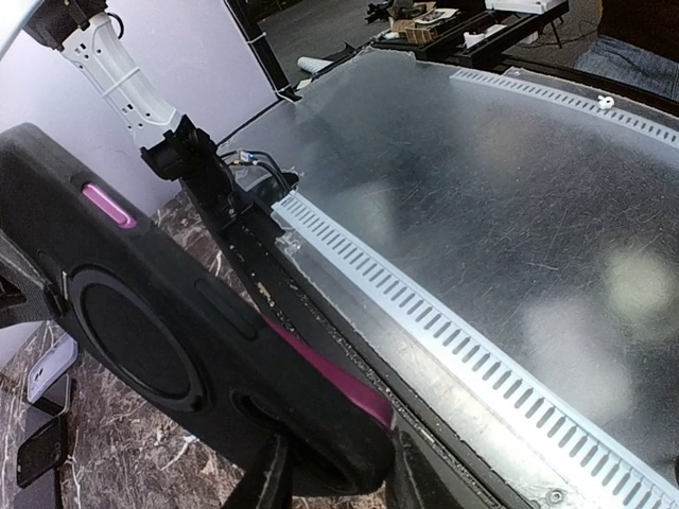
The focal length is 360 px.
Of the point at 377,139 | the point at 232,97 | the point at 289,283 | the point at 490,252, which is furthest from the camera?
the point at 232,97

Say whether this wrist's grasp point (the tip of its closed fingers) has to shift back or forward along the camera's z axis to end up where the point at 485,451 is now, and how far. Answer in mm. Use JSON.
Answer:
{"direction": "forward", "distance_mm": 115}

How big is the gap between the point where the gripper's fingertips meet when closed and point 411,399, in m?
0.182

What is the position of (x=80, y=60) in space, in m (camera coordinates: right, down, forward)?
(-0.300, -0.233, 0.320)

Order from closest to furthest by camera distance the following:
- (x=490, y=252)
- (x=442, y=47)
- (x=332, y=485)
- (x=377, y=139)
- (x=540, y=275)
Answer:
1. (x=332, y=485)
2. (x=540, y=275)
3. (x=490, y=252)
4. (x=377, y=139)
5. (x=442, y=47)

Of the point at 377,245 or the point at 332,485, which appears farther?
the point at 377,245

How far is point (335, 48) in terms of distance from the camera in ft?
11.041

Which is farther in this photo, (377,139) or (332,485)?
(377,139)

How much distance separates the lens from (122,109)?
1.253 feet

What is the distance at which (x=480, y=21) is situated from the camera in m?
0.631

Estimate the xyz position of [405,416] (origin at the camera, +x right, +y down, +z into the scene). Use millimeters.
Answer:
(56, 121, 252)

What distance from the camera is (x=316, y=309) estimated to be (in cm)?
35.0

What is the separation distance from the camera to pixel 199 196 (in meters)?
0.529

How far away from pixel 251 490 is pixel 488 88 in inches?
22.56

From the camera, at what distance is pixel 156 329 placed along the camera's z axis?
0.271 ft

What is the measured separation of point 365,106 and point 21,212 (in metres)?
0.569

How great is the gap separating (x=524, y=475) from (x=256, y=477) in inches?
8.14

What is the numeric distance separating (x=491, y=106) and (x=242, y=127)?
50.5 centimetres

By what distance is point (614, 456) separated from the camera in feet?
0.532

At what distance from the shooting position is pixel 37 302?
100mm

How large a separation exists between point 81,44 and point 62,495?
0.553 m

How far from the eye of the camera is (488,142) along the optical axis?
0.400 m

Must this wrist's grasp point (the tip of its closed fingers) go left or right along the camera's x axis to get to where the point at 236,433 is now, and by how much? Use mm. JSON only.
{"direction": "left", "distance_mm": 30}

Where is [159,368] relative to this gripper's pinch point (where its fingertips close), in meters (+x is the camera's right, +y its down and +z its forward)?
(-0.052, -0.021, 0.002)

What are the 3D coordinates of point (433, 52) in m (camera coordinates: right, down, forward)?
(0.197, -0.390, 0.607)

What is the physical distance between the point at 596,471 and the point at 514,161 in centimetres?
31.8

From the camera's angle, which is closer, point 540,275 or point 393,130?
point 540,275
